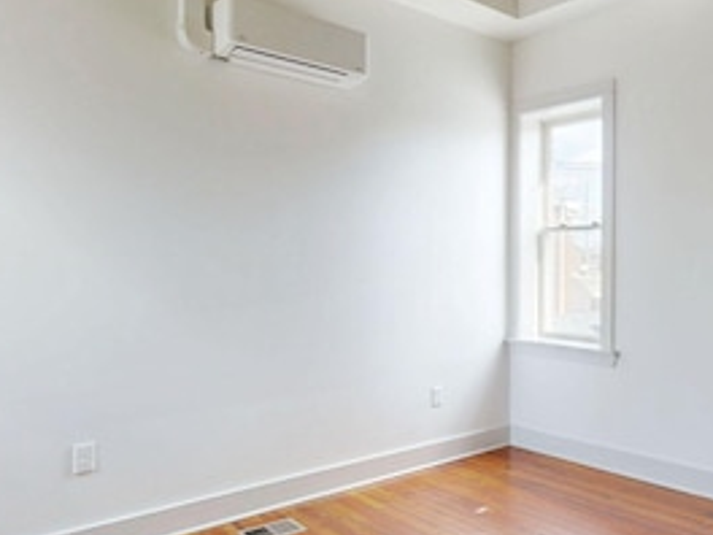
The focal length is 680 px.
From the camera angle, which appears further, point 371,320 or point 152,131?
point 371,320

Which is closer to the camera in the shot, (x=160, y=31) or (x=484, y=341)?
(x=160, y=31)

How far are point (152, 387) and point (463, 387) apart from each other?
1899 millimetres

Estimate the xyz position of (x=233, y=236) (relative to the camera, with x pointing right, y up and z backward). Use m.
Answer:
(-0.54, 0.14, -3.25)

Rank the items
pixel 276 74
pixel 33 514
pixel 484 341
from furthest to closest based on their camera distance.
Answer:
pixel 484 341 → pixel 276 74 → pixel 33 514

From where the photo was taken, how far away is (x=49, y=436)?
280cm

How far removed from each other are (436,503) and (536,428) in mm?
1126

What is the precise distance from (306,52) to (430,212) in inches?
47.6

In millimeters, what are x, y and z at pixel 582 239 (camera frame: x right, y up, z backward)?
(1446, 179, -4160)

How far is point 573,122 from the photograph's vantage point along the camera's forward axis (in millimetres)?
4235

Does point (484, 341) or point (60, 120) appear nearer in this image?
point (60, 120)

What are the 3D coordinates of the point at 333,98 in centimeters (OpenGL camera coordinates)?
(-9, 87, -356)

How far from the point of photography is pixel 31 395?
9.04 feet

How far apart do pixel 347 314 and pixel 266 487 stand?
94cm

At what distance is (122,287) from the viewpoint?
295 cm

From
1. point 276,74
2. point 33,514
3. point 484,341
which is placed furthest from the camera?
point 484,341

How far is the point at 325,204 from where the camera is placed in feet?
11.6

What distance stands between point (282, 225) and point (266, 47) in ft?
2.73

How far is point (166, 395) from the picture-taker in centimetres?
307

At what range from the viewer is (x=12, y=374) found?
272 centimetres

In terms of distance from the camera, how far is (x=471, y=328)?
419 centimetres

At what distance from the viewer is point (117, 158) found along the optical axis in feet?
9.59

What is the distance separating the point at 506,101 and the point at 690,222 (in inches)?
60.0
